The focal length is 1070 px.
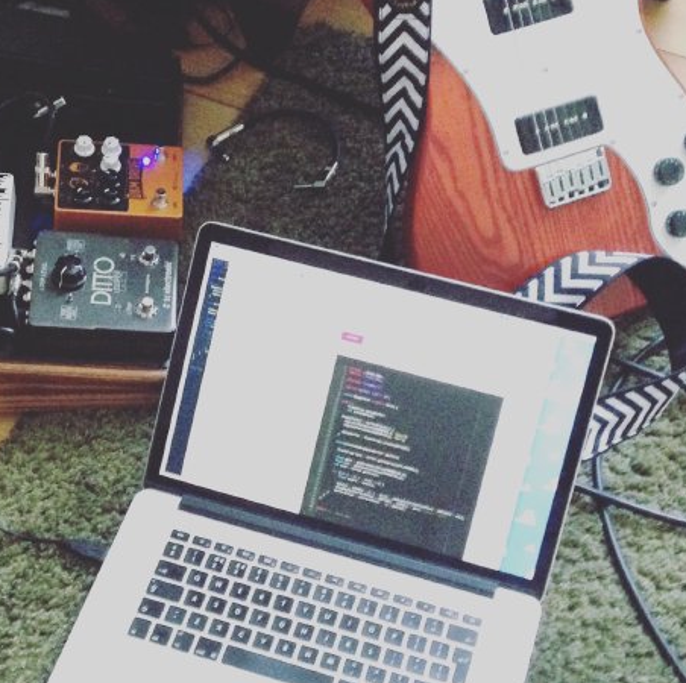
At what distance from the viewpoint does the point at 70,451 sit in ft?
3.46

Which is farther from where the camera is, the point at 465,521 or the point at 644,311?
the point at 644,311

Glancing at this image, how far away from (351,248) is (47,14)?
1.46 ft

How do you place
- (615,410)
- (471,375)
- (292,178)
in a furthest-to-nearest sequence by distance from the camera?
1. (292,178)
2. (615,410)
3. (471,375)

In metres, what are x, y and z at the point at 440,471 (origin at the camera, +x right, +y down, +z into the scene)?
(0.08, 0.11, 0.88)

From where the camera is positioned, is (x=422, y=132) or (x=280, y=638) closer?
(x=280, y=638)

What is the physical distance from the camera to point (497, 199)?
44.1 inches

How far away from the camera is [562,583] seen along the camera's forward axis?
3.36 ft

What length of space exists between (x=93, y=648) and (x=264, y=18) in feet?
2.60

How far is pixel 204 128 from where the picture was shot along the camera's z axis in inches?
51.7

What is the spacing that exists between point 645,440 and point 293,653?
0.46m

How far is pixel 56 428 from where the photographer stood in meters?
1.07

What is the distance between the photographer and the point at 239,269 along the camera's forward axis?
0.87 m

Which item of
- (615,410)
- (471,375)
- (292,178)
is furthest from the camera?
(292,178)

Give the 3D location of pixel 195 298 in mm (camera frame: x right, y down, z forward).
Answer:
(-120, -35, 872)

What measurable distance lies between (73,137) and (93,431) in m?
0.33

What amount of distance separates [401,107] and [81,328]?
0.40 metres

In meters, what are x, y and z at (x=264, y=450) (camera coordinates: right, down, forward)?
(-0.07, 0.09, 0.90)

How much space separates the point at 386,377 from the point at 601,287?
0.29 m

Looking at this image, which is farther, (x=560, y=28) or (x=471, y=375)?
(x=560, y=28)

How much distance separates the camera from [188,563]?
0.90 metres

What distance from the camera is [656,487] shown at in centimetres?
109

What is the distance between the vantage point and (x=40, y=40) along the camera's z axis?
47.1 inches
